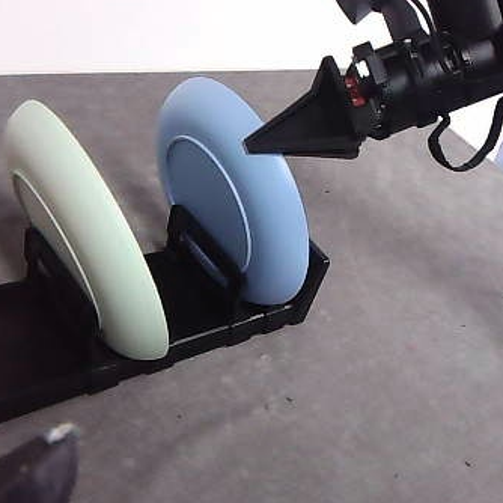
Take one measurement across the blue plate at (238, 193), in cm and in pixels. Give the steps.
Physical size ≈ 18.0 cm
Edge pixels: (167, 98), (304, 277)
Size in the image = √((304 − 167)² + (277 − 98)²) = 225 px
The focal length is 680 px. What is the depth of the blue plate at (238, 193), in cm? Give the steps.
Depth = focal length × physical size / size in the image = 680 × 18.0 / 225 = 54.4 cm
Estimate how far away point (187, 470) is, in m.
0.493
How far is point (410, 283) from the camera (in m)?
0.775
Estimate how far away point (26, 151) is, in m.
0.423
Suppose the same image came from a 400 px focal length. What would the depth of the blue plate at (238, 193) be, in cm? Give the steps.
Depth = focal length × physical size / size in the image = 400 × 18.0 / 225 = 32.0 cm
